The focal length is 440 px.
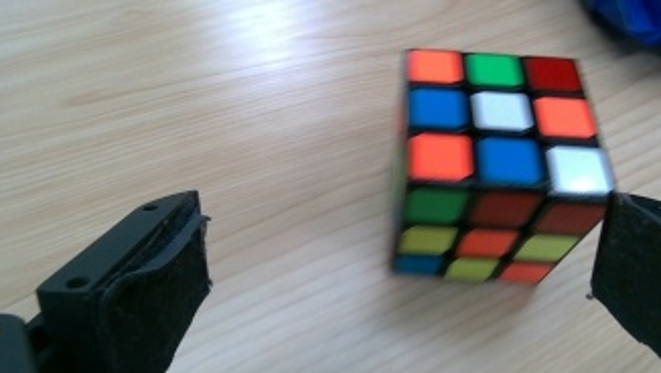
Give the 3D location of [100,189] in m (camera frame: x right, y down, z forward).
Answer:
(-0.093, 0.001, 0.183)

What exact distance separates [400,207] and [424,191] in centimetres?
1.3

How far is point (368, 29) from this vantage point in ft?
0.794

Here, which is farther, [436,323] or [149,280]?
[436,323]

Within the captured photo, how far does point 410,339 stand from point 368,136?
0.091 m

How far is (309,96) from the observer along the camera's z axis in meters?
0.213

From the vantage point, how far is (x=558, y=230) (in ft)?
0.374

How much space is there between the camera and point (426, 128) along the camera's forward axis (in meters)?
0.109

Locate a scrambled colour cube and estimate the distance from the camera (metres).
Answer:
[497,165], 0.105 metres

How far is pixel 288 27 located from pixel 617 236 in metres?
0.204

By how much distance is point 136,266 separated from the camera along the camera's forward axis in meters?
0.072

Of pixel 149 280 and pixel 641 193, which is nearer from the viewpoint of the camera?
pixel 149 280

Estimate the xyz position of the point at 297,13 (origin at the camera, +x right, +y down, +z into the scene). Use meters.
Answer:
(-0.018, -0.097, 0.252)

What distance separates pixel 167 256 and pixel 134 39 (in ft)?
0.656

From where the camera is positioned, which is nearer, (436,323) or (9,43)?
(436,323)

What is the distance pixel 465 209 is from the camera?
10.6 centimetres

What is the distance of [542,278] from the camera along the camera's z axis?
0.485 ft

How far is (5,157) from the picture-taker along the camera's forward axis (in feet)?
0.635
